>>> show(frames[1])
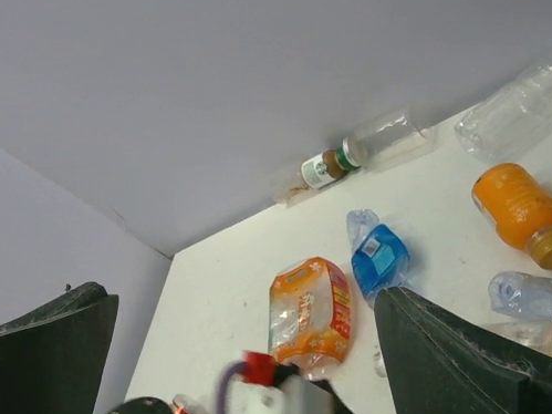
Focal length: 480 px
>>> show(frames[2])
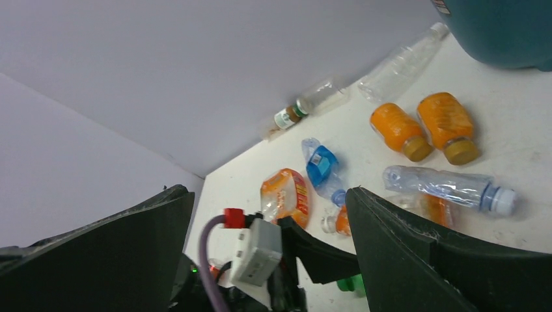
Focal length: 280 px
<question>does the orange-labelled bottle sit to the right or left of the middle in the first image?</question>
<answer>right</answer>
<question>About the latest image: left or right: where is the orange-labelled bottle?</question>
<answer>right</answer>
